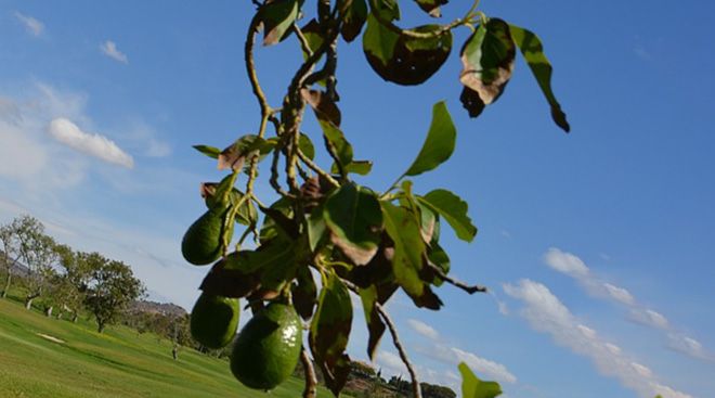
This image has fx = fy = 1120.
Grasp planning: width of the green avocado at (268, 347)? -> ~0.08 m
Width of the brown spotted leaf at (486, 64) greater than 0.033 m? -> yes
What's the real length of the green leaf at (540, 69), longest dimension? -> ~0.13 m
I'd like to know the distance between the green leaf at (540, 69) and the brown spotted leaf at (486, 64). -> ~0.06 m
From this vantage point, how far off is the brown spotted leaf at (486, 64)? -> ~1.23 m
